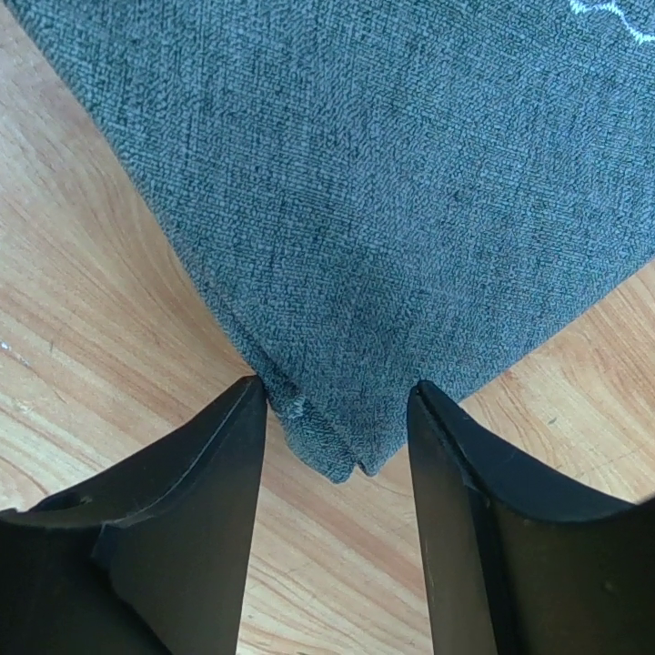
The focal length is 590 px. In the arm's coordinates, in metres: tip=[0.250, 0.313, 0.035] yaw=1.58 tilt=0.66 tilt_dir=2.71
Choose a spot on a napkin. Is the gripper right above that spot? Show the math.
Napkin: pixel (446, 177)
Where the gripper would land: (325, 382)
Gap right in the picture ~ 0.033 m
Gap up in the picture ~ 0.053 m
Picture right, in the arm's axes = (cos(yaw), sin(yaw)) = (cos(1.58), sin(1.58)) = (-0.009, 1.000)
Picture up, in the arm's axes = (-sin(yaw), cos(yaw)) = (-1.000, -0.009)
Move = gap right * picture right + gap up * picture up = 0.033 * (-0.009, 1.000) + 0.053 * (-1.000, -0.009) = (-0.053, 0.033) m
Target = tip + move = (0.250, 0.313) + (-0.053, 0.033) = (0.197, 0.346) m
Distance to move = sqrt((-0.053)**2 + 0.033**2) = 0.062 m
Lined up (within 0.02 m)? 0.062 >= 0.02, so no
